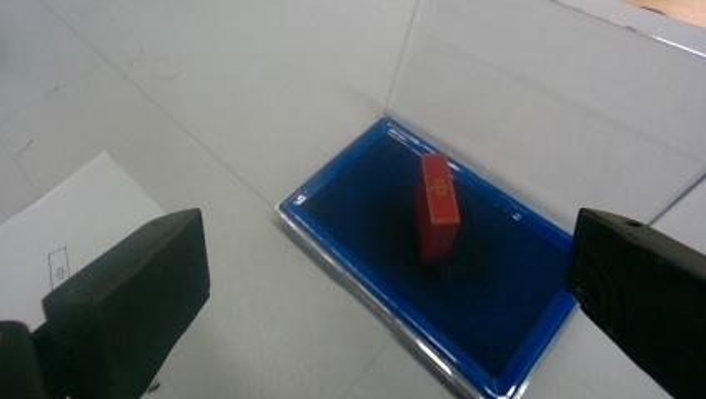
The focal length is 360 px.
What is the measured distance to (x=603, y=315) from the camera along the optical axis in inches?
3.15

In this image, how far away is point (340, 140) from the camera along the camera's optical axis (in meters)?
0.228

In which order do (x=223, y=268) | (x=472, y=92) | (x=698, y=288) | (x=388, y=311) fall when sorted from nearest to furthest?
1. (x=698, y=288)
2. (x=388, y=311)
3. (x=223, y=268)
4. (x=472, y=92)

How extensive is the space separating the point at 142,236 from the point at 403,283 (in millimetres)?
114

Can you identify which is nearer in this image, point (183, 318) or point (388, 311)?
point (183, 318)

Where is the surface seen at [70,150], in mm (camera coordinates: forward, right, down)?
(241, -189, -33)

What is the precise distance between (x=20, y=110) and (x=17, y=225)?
0.106 meters

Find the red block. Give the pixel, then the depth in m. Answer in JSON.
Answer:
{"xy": [437, 206], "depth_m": 0.134}

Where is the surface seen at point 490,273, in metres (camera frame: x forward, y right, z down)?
(0.162, 0.062, 0.034)

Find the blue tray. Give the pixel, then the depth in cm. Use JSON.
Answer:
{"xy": [507, 366], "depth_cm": 14.3}

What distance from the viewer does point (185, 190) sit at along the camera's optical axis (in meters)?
0.217

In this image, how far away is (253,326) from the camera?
0.173 m

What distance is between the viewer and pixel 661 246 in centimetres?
7.0

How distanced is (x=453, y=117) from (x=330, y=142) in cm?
8.0

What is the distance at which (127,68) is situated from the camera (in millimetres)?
280

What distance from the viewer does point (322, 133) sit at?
0.760 feet

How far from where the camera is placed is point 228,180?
218 millimetres

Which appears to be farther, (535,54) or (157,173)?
(535,54)

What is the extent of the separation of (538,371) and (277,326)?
0.118 m
